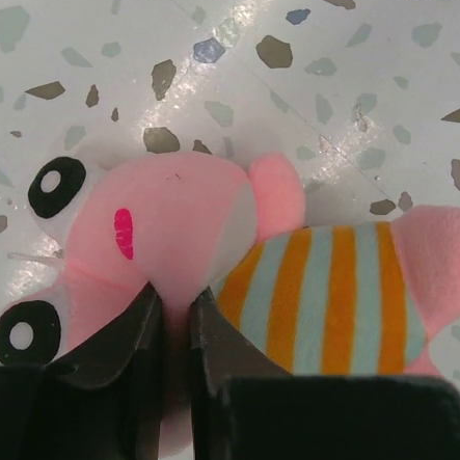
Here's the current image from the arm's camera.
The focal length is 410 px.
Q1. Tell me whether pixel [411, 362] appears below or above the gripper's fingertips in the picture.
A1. Pixel [411, 362] appears below the gripper's fingertips in the picture.

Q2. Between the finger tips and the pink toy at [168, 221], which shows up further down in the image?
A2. In the image, the finger tips appear further down.

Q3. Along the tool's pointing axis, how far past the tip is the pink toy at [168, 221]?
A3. I'd say 5 millimetres.

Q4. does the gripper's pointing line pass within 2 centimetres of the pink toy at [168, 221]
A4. no

